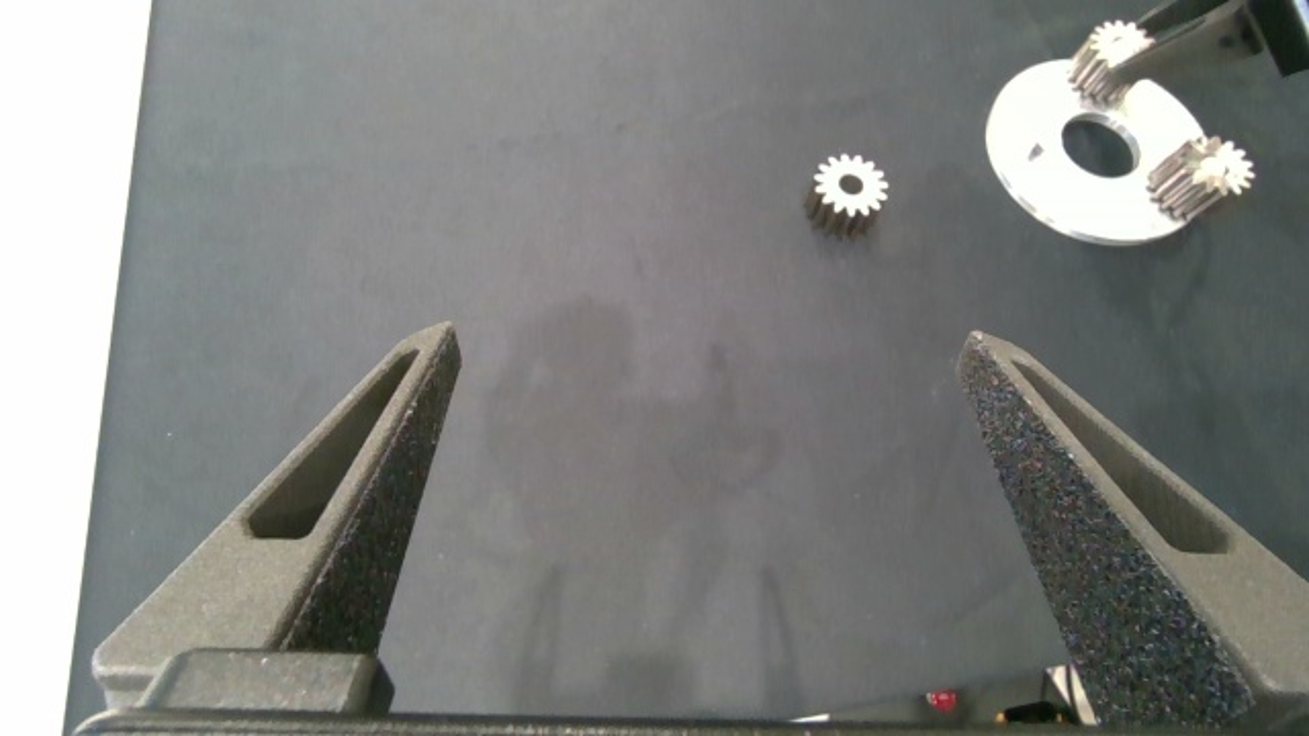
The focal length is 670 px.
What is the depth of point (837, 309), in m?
0.383
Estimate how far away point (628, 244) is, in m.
0.395
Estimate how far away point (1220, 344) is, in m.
0.382
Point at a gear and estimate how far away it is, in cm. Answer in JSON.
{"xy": [847, 193], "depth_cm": 39.7}
